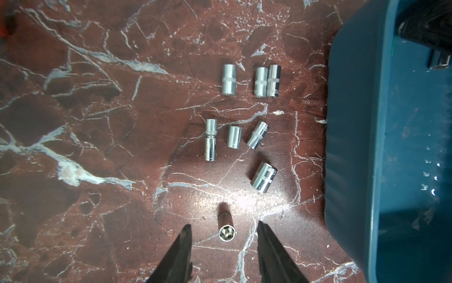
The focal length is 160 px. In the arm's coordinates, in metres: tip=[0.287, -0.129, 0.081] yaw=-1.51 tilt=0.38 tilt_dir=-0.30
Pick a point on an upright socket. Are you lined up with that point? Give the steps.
Upright socket: at (227, 231)
Going straight down, the gripper lands at: (216, 185)
Gap right in the picture ≈ 0.009 m
Gap up in the picture ≈ -0.036 m
Picture right, in the arm's axes = (cos(yaw), sin(yaw)) = (cos(-1.51), sin(-1.51)) = (0.061, -0.998)
Picture up, in the arm's axes = (-sin(yaw), cos(yaw)) = (0.998, 0.061)
Move = gap right × picture right + gap up × picture up = 0.009 × (0.061, -0.998) + (-0.036) × (0.998, 0.061) = (-0.035, -0.011) m
Goal = tip + move = (0.287, -0.129) + (-0.035, -0.011) = (0.252, -0.140) m
Length of the move = √((-0.035)² + (-0.011)²) = 0.037 m
Lined up (within 0.02 m)? 0.037 ≥ 0.02, so no
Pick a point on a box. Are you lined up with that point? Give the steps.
Box: at (361, 146)
Going straight down, the gripper lands at: (216, 185)
Gap right in the picture ≈ 0.099 m
Gap up in the picture ≈ 0.044 m
Picture right, in the arm's axes = (cos(yaw), sin(yaw)) = (cos(-1.51), sin(-1.51)) = (0.061, -0.998)
Picture up, in the arm's axes = (-sin(yaw), cos(yaw)) = (0.998, 0.061)
Move = gap right × picture right + gap up × picture up = 0.099 × (0.061, -0.998) + 0.044 × (0.998, 0.061) = (0.050, -0.096) m
Goal = tip + move = (0.287, -0.129) + (0.050, -0.096) = (0.337, -0.225) m
Length of the move = √(0.050² + (-0.096)²) = 0.108 m
Lined up (within 0.02 m)? 0.108 ≥ 0.02, so no
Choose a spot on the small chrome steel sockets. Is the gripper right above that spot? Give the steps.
Small chrome steel sockets: at (234, 136)
Going straight down, the gripper lands at: (216, 185)
Gap right in the picture ≈ 0.016 m
Gap up in the picture ≈ 0.047 m
Picture right, in the arm's axes = (cos(yaw), sin(yaw)) = (cos(-1.51), sin(-1.51)) = (0.061, -0.998)
Picture up, in the arm's axes = (-sin(yaw), cos(yaw)) = (0.998, 0.061)
Move = gap right × picture right + gap up × picture up = 0.016 × (0.061, -0.998) + 0.047 × (0.998, 0.061) = (0.048, -0.013) m
Goal = tip + move = (0.287, -0.129) + (0.048, -0.013) = (0.335, -0.142) m
Length of the move = √(0.048² + (-0.013)²) = 0.050 m
Lined up (within 0.02 m)? 0.050 ≥ 0.02, so no
